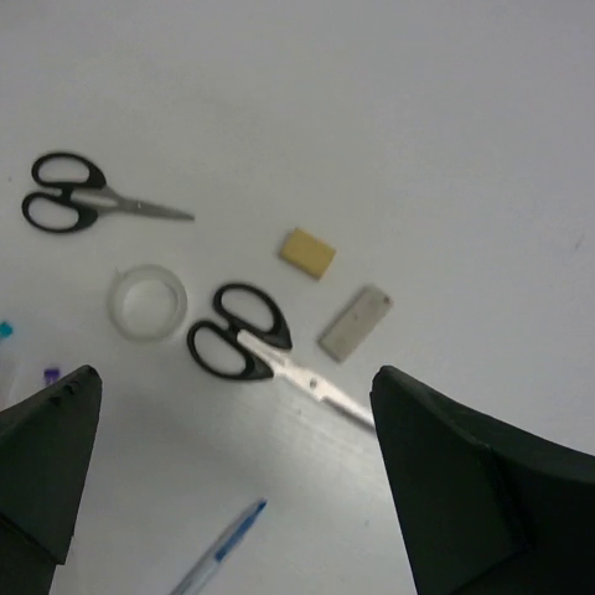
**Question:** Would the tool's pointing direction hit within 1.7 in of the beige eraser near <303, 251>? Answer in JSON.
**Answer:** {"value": false}

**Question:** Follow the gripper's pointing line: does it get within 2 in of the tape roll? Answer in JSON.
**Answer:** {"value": false}

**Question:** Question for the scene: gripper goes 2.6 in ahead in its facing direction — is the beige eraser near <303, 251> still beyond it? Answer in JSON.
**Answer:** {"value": true}

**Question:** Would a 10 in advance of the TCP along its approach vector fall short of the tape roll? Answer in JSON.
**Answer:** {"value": false}

